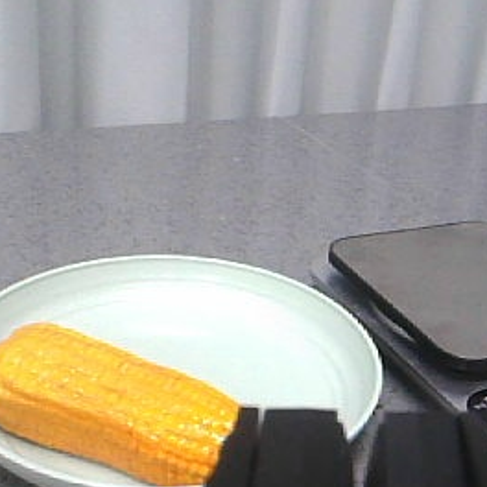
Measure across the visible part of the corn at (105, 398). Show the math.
Physical span ≈ 4.7 cm
Edge pixels: (83, 457), (125, 350)
Span in pixels = √((125 - 83)² + (457 - 350)²) = 115 px
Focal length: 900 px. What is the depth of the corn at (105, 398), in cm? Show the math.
Distance = focal length · physical span / span in pixels = 900 · 4.7 / 115 = 36.8 cm
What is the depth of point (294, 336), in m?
0.49
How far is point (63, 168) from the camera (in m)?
0.68
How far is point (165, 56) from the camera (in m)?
0.77
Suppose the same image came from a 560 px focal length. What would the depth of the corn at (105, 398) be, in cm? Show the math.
Distance = focal length · physical span / span in pixels = 560 · 4.7 / 115 = 22.9 cm
